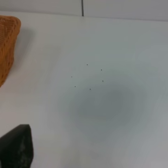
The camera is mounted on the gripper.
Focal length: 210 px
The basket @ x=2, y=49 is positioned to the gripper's left.
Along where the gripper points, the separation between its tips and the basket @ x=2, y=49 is 34.4cm.
